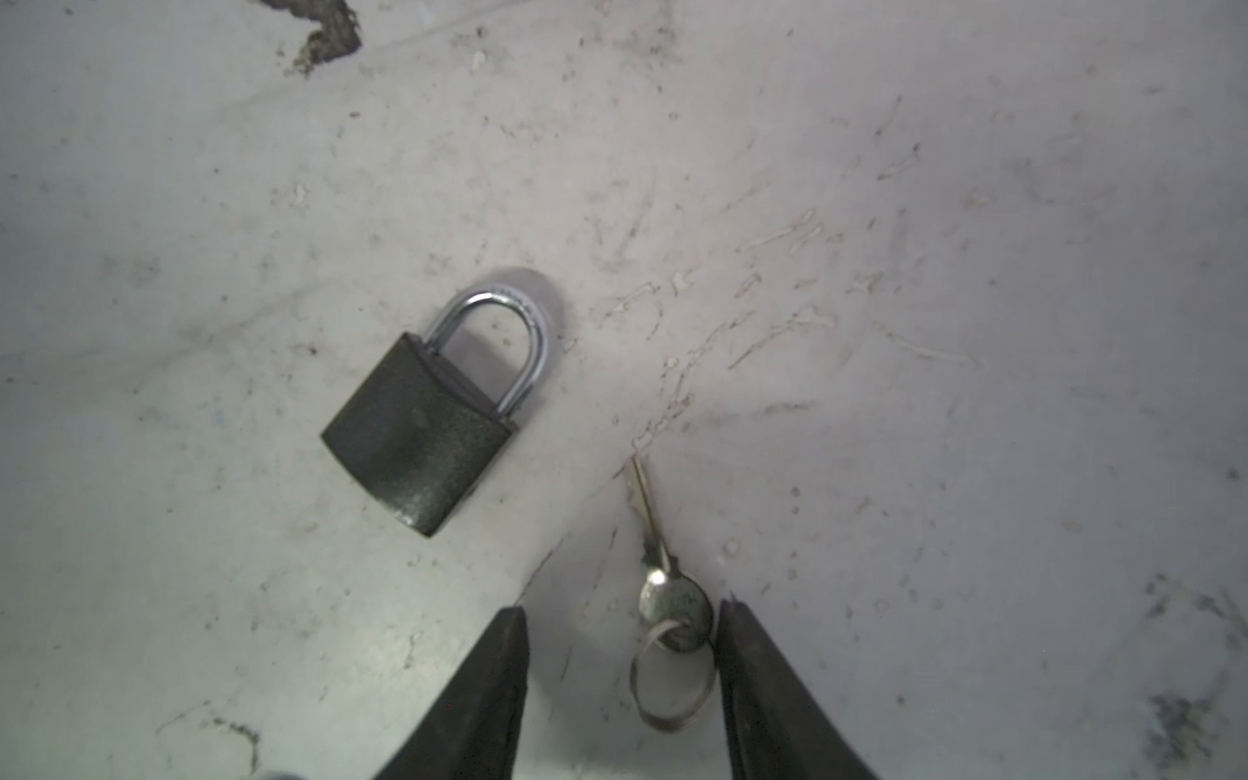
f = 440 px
Estimate how far from the lens the thin key @ (656, 559) is. Tell me briefly.

About 0.100 meters.

will need to grip the black padlock @ (418, 434), how wide is it
Answer in a sentence.

I'd estimate 0.031 meters.

The black padlock @ (418, 434): how long? Tell me briefly.

Maybe 0.051 meters.

